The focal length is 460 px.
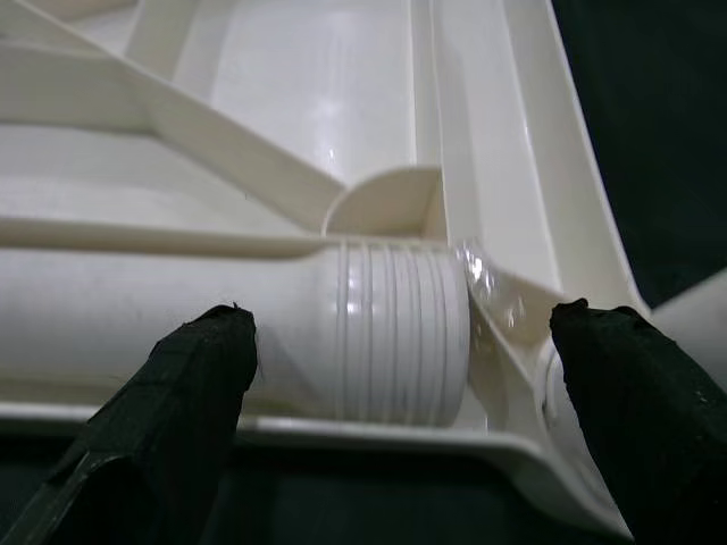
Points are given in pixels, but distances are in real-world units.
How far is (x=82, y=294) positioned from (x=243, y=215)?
0.077 m

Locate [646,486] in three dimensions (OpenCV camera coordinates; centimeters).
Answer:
(4.3, 3.4, 7.0)

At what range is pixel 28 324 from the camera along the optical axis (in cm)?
10.7

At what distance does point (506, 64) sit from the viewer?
0.758 ft

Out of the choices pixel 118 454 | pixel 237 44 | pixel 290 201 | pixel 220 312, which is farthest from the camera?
pixel 237 44

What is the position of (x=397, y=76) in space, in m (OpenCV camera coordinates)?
(0.017, -0.090, 0.222)

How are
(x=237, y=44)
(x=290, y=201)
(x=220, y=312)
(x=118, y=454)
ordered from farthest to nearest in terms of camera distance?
(x=237, y=44) → (x=290, y=201) → (x=220, y=312) → (x=118, y=454)

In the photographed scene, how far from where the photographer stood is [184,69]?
0.211m

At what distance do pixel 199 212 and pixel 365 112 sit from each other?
3.38 inches

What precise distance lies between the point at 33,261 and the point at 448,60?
19.2cm

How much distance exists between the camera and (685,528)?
0.063 m

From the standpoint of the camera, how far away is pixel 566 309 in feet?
0.328

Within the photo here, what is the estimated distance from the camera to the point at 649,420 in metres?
0.069

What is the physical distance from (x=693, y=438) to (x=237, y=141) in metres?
0.157

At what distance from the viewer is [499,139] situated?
8.17 inches

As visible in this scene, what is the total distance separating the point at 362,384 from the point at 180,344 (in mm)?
46

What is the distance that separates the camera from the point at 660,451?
2.63 inches

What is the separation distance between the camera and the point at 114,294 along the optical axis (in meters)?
0.110

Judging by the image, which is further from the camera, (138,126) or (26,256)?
(138,126)

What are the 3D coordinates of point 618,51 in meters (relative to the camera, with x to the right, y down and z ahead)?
(0.127, -0.105, 0.228)

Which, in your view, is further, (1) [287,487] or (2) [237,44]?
(2) [237,44]

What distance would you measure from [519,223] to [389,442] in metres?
0.109

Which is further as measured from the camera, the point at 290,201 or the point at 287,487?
the point at 290,201
